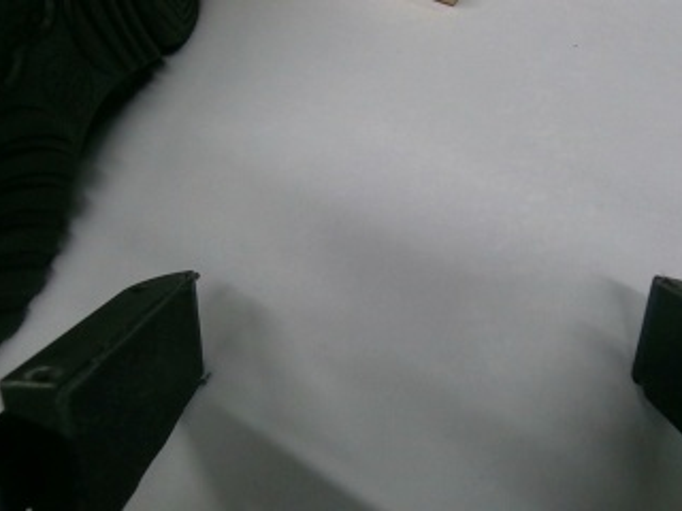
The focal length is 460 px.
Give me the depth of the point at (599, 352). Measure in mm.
Depth: 99 mm.
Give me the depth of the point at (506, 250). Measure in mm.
Depth: 111 mm.
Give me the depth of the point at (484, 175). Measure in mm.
Depth: 121 mm.
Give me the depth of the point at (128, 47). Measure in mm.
Depth: 127 mm.
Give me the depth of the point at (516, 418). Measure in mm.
Depth: 94 mm.
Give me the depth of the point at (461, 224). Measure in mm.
Depth: 115 mm.
